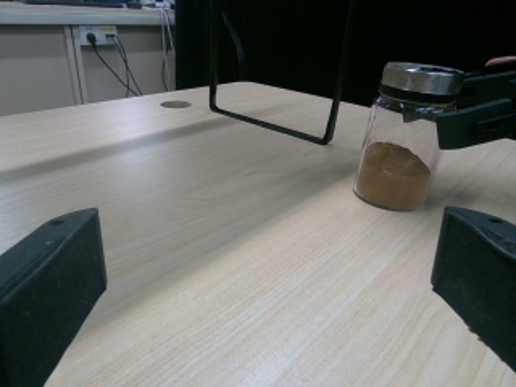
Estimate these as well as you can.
For the brown spice jar near (392, 181), the width is 5.4 cm.
As for the metal lid near (432, 79) and the brown spice jar near (392, 181), the farther away is the brown spice jar.
